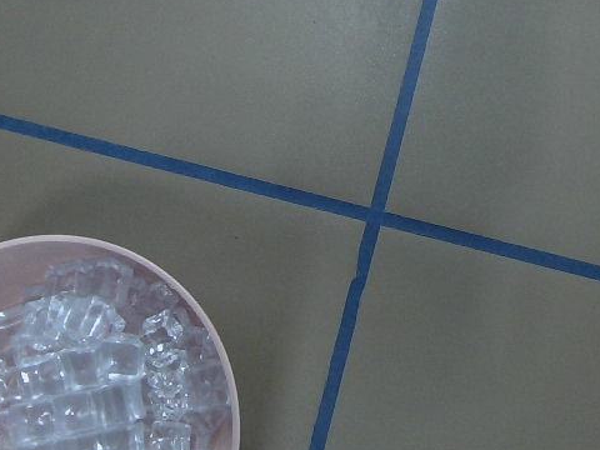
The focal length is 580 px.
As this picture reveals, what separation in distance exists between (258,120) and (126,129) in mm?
94

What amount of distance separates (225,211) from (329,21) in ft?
0.512

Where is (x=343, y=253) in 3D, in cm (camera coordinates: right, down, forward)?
(3.0, 1.9, 39.9)

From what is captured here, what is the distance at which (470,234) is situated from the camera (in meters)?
0.395

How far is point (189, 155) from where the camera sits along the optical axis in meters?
0.411

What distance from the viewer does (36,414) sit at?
1.136ft

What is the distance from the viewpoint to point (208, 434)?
33.8cm

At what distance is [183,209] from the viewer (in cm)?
40.8

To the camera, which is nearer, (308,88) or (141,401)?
(141,401)

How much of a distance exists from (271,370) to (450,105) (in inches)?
8.73

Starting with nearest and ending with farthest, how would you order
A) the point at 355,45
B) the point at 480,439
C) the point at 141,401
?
the point at 141,401
the point at 480,439
the point at 355,45

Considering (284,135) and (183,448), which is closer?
(183,448)

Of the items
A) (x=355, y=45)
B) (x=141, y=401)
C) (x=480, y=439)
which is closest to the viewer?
(x=141, y=401)

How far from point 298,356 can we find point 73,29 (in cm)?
28.5

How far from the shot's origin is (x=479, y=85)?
0.402m

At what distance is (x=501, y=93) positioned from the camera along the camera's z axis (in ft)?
1.315

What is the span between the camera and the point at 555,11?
40.3 centimetres

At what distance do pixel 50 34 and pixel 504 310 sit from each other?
378 millimetres

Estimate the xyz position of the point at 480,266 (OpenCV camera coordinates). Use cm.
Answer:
(12.4, 2.9, 39.3)

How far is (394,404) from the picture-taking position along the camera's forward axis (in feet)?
1.276

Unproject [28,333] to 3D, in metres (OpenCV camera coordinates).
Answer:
(-0.157, 0.062, 0.345)

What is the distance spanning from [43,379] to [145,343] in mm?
62
